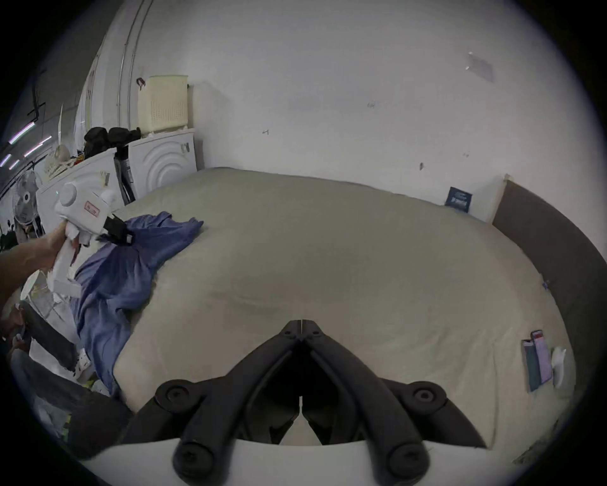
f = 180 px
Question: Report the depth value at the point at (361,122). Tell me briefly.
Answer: Its depth is about 81.4 centimetres.

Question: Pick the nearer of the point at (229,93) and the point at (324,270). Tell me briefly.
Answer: The point at (324,270), it seems.

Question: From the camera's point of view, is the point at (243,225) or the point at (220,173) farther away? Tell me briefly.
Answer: My answer is the point at (220,173).

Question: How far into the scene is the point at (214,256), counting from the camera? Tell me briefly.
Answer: That's 36.9 centimetres.

